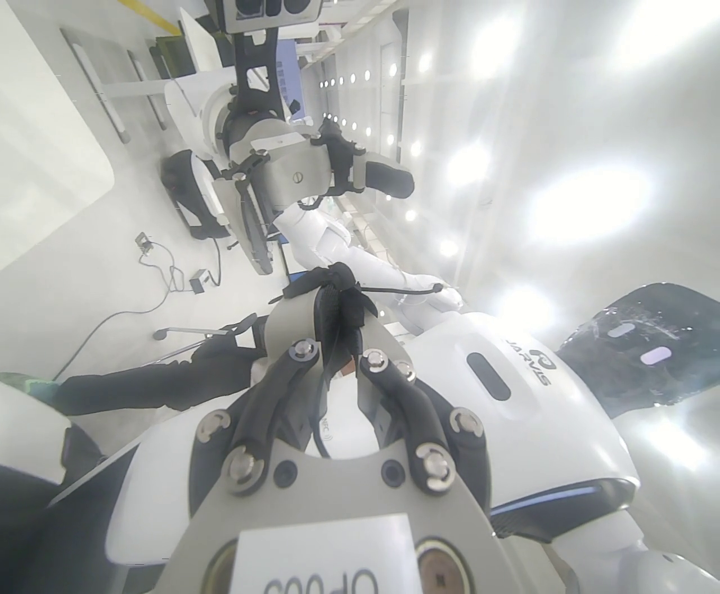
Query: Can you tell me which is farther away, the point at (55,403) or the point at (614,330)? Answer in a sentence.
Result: Of the point at (55,403) and the point at (614,330), the camera is farther from the point at (55,403).
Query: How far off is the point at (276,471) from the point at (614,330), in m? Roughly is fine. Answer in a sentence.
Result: The direct distance between the point at (614,330) and the point at (276,471) works out to 0.58 m.
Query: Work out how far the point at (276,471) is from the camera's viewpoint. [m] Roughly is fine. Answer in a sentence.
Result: Seen from the camera, the point at (276,471) lies at a depth of 0.06 m.
